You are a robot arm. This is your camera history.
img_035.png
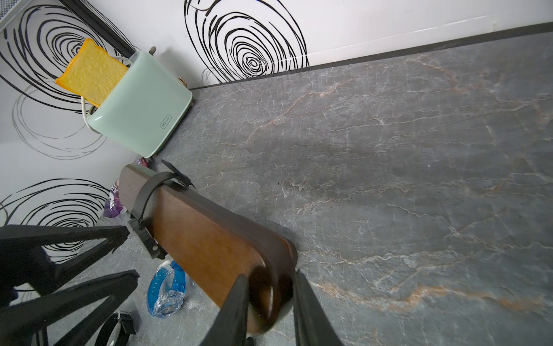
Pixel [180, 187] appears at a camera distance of 166mm.
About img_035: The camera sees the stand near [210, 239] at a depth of 117mm.
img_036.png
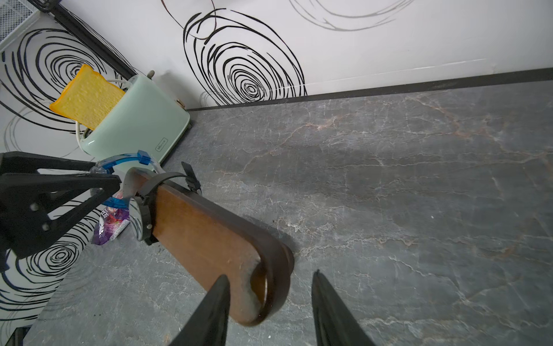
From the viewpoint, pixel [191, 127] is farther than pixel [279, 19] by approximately 261mm.
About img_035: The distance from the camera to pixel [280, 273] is 90mm.
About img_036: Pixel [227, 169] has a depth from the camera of 407mm.
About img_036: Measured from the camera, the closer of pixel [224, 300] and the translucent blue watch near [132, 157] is pixel [224, 300].
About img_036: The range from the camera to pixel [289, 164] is 330mm.
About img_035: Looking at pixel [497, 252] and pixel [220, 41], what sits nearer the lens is pixel [497, 252].
